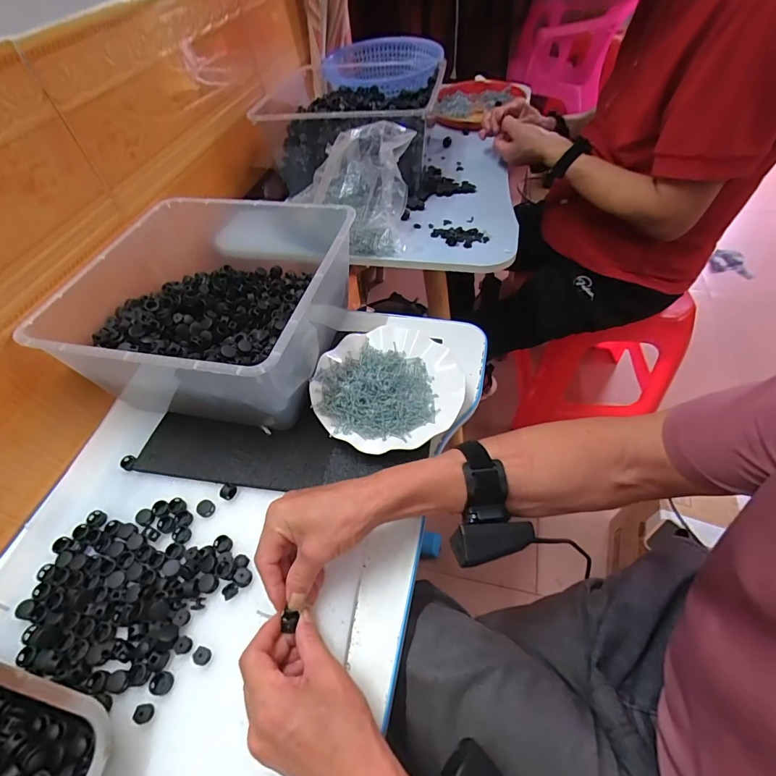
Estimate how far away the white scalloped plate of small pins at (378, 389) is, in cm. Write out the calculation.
Opposite edges: (309, 389), (465, 389)
Real size ≈ 19.4 cm
Apparent size = 465 - 309 = 156 px
Focal length ≈ 410 px
Depth = focal length × real size / apparent size = 410 × 19.4 / 156 = 51.0 cm
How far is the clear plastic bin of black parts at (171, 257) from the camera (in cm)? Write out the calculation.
Opposite edges: (12, 335), (335, 333)
Real size ≈ 43.1 cm
Apparent size = √((335 - 12)² + (335 - 333)²) = 323 px
Depth = focal length × real size / apparent size = 410 × 43.1 / 323 = 54.7 cm
